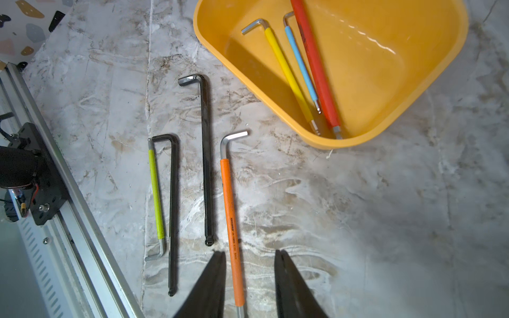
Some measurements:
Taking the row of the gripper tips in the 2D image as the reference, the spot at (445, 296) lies below it.
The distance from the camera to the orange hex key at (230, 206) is 9 in.
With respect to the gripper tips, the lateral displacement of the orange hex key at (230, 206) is 1 in to the left.
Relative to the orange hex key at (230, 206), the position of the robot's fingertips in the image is lower.
